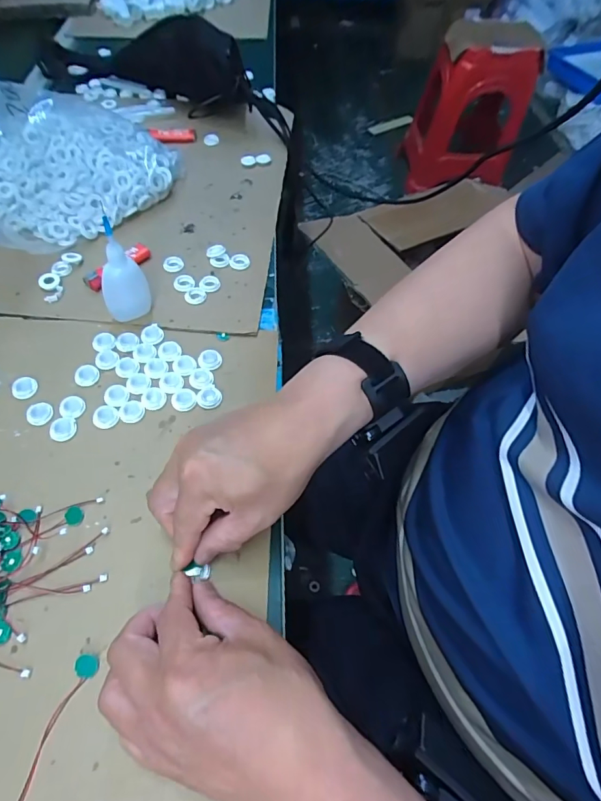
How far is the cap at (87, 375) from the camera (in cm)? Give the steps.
Opposite edges: (74, 376), (100, 376)
Physical span ≈ 2.5 cm
Apparent span = 100 - 74 = 26 px
Focal length ≈ 440 px
Depth = focal length · physical span / apparent span = 440 · 2.5 / 26 = 42.3 cm
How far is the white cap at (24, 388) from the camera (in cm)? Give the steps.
Opposite edges: (11, 388), (38, 388)
Physical span ≈ 2.6 cm
Apparent span = 38 - 11 = 27 px
Depth = focal length · physical span / apparent span = 440 · 2.6 / 27 = 42.4 cm
